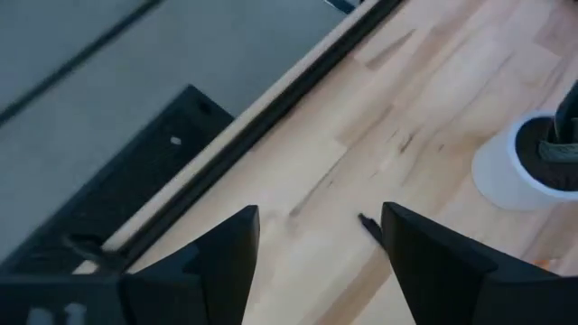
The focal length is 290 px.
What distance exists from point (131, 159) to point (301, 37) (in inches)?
45.71

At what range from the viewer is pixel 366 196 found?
36.1 centimetres

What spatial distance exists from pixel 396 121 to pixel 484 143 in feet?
0.38

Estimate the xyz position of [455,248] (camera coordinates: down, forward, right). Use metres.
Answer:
(0.020, 0.069, 0.039)

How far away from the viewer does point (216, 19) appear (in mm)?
1604

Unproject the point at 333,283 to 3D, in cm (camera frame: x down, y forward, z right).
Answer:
(13.3, 33.0, 4.7)

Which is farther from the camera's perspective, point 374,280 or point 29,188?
point 29,188

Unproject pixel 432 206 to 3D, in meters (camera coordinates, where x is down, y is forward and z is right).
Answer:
(0.049, 0.353, 0.170)

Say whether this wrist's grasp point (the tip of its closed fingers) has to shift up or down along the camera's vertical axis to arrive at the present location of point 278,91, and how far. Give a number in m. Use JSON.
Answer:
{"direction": "up", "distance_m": 0.120}

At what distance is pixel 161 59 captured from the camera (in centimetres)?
152.5

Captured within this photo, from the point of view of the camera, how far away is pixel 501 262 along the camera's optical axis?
6.2 centimetres

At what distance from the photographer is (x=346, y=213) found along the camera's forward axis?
0.35 m

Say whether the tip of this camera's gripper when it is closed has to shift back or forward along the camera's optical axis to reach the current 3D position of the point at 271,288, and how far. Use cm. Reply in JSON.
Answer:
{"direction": "forward", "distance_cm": 22.1}

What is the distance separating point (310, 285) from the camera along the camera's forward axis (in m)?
0.33

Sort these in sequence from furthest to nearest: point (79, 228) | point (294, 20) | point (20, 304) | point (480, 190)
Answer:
point (294, 20) > point (79, 228) > point (480, 190) > point (20, 304)

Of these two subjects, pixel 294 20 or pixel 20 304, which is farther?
pixel 294 20

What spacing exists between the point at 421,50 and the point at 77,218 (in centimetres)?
75.6

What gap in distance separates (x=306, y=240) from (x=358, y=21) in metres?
0.33

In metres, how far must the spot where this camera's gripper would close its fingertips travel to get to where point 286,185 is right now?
0.26

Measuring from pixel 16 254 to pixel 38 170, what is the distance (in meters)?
0.94

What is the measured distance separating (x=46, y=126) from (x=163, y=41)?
71.5cm

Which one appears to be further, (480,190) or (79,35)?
(79,35)

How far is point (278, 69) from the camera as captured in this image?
1471 millimetres

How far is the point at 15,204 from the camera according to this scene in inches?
50.82

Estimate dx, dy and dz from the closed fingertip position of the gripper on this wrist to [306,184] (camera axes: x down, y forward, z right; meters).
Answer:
(0.005, 0.260, 0.008)

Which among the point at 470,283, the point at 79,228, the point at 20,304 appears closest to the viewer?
the point at 20,304

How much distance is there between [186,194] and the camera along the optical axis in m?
0.36
